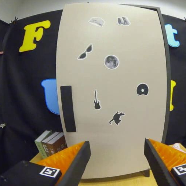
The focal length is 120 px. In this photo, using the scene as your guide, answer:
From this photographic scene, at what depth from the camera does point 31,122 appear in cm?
82.1

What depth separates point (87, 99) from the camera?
319mm

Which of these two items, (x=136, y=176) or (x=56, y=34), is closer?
(x=136, y=176)

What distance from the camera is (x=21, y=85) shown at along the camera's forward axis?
0.807m

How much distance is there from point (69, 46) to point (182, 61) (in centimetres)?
102.0

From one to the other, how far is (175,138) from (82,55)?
50.08 inches

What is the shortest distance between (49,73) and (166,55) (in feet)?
2.339

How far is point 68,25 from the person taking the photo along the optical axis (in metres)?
0.293

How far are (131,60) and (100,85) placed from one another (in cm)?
12.1

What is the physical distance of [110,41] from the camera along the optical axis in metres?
0.306

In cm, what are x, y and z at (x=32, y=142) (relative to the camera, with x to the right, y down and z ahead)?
(-53.6, 46.8, 84.8)

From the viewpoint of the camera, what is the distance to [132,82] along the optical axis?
1.053ft

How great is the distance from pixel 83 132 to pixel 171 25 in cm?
121.2

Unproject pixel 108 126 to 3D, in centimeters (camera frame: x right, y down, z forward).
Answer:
(4.2, 11.1, 33.1)

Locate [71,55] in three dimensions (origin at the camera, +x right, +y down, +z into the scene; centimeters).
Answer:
(-6.1, -11.4, 30.4)

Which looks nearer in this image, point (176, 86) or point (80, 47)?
point (80, 47)

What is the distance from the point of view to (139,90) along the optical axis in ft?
1.063

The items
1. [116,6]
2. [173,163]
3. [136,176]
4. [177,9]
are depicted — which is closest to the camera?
[173,163]

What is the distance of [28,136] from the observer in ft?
2.733

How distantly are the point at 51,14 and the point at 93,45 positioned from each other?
2.711 ft

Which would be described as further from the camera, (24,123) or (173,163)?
(24,123)

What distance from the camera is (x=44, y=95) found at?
80.9 centimetres

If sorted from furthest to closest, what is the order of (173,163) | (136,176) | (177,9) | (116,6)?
1. (177,9)
2. (136,176)
3. (116,6)
4. (173,163)
